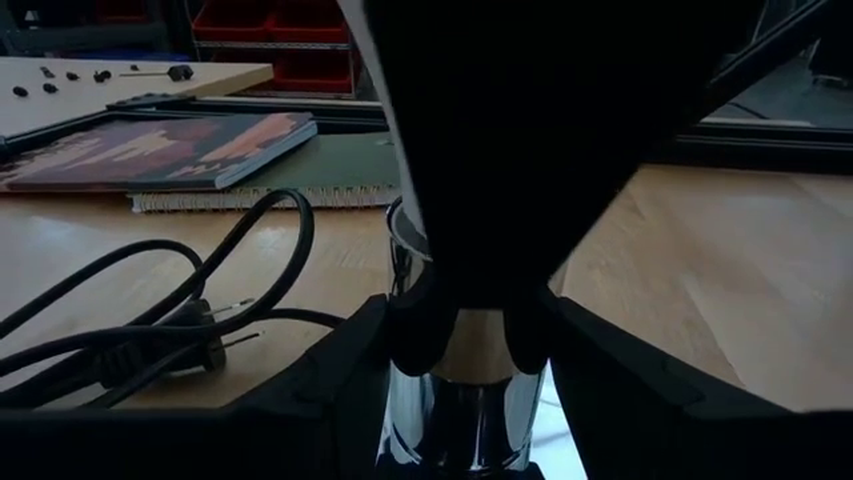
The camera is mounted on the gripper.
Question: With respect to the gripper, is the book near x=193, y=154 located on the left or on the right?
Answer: Left

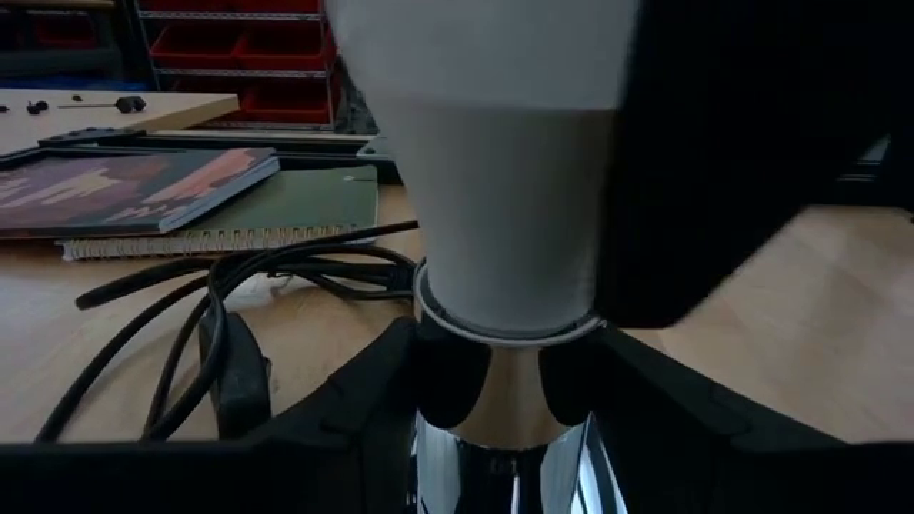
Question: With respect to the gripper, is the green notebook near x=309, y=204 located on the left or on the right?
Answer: Left

